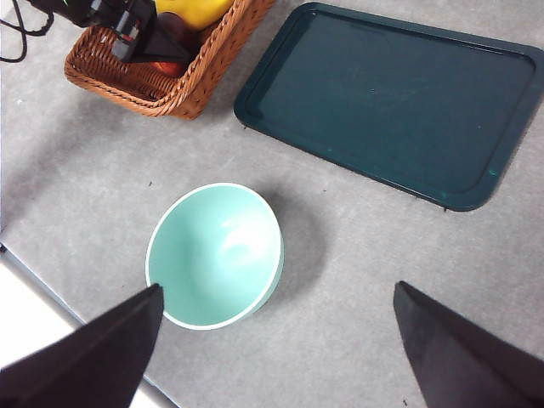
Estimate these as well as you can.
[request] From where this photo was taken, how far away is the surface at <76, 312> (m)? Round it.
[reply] In camera coordinates, the surface at <76, 312> has a depth of 0.40m.
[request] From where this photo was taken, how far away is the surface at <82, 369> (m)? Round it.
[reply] In camera coordinates, the surface at <82, 369> has a depth of 0.08m.
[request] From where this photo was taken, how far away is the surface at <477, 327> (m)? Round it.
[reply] In camera coordinates, the surface at <477, 327> has a depth of 0.09m.
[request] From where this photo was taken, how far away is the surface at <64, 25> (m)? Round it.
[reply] In camera coordinates, the surface at <64, 25> has a depth of 0.60m.
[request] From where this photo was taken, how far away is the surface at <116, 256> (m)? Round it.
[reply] In camera coordinates, the surface at <116, 256> has a depth of 0.41m.
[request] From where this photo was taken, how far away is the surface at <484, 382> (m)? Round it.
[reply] In camera coordinates, the surface at <484, 382> has a depth of 0.08m.
